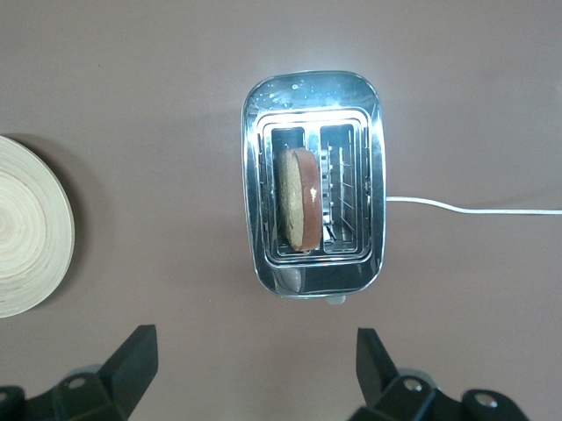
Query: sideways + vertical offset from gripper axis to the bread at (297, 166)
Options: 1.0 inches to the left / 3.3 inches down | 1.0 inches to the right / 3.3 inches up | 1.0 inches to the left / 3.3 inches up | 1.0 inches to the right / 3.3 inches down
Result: 1.0 inches to the right / 3.3 inches up
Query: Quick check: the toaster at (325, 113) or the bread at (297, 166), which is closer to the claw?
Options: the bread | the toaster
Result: the bread
